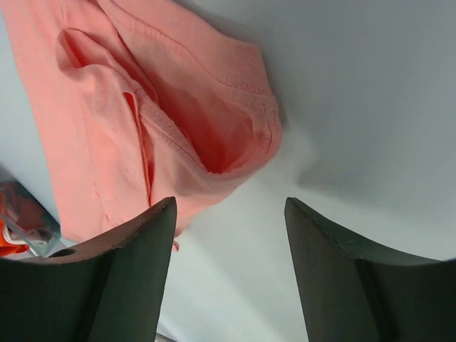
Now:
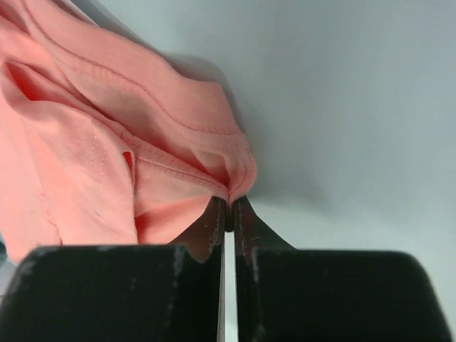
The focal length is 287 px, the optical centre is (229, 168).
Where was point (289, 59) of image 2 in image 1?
[322, 19]
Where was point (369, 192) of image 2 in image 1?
[403, 162]
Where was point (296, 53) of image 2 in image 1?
[330, 12]
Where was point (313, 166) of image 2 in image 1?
[344, 133]
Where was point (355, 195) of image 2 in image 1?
[388, 166]
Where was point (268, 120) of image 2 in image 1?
[301, 84]
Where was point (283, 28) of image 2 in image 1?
out of view
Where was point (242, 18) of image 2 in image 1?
out of view
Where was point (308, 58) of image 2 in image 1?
[342, 15]
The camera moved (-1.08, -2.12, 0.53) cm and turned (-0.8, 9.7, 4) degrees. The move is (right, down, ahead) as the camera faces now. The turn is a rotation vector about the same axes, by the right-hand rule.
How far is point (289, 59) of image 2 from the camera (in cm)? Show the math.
Match in image 1: (322, 19)
Lens distortion: small
Corrected for the turn = (322, 19) rotated by (0.8, -9.7, -4) degrees = (261, 15)
Shift in y = 15 - 59 = -44 px
Pixels from centre = 15 - 168 = -153 px
Depth = (focal length × move down - pixels from centre × move ahead) / shift = (287 × (-2.12) - (-153) × 0.53) / (-44) = (-608.44 - (-81.09)) / (-44) = -527.35 / (-44) = 12.0 cm
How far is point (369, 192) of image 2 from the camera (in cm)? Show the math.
Match in image 1: (403, 162)
Lens distortion: small
Corrected for the turn = (403, 162) rotated by (0.8, -9.7, -4) degrees = (341, 149)
Shift in y = 149 - 192 = -43 px
Pixels from centre = 149 - 168 = -19 px
Depth = (focal length × move down - pixels from centre × move ahead) / shift = (287 × (-2.12) - (-19) × 0.53) / (-43) = (-608.44 - (-10.07)) / (-43) = -598.37 / (-43) = 13.9 cm
